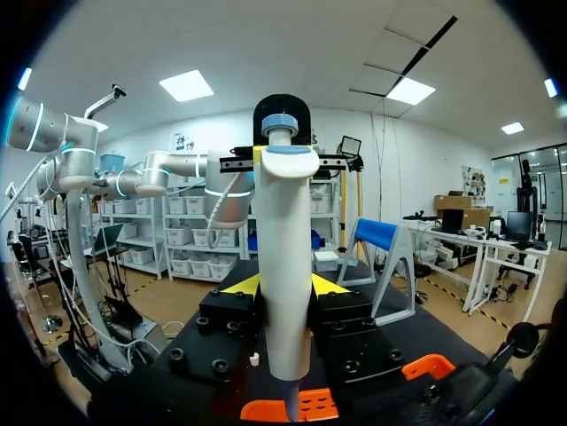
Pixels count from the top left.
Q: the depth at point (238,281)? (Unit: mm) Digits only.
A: 728
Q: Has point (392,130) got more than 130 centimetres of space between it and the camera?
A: yes
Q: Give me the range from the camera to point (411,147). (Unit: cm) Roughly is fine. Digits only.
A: 271
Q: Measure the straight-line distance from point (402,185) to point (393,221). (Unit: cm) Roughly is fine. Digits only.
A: 62
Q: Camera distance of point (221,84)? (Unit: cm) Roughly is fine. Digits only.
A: 195
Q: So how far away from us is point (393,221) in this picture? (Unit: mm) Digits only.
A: 2715
